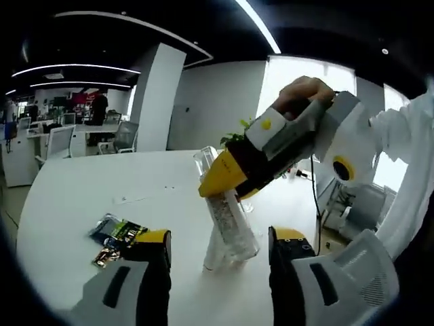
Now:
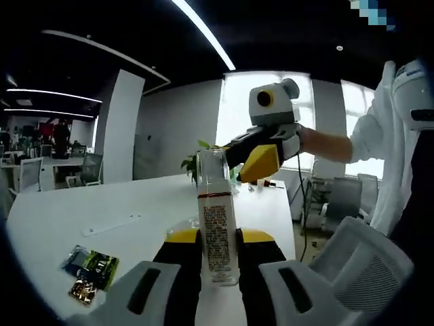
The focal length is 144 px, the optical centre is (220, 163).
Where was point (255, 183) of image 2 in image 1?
[289, 171]
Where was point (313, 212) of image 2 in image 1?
[335, 213]
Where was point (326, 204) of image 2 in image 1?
[349, 208]
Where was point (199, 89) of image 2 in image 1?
[242, 68]
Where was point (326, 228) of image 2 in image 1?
[343, 232]
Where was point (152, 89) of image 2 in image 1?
[193, 63]
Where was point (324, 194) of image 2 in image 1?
[349, 197]
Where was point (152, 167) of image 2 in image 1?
[187, 139]
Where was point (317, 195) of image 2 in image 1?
[343, 196]
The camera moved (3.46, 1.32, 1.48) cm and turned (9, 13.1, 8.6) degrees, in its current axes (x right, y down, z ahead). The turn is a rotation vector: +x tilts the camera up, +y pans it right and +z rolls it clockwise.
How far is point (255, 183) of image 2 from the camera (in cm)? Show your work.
Match in image 1: (289, 171)
Lens distortion: too large to triangulate
Estimated depth ≈ 142.5 cm
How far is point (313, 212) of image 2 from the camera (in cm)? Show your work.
Match in image 1: (335, 213)
Lens distortion: too large to triangulate
Estimated depth ≈ 177.8 cm
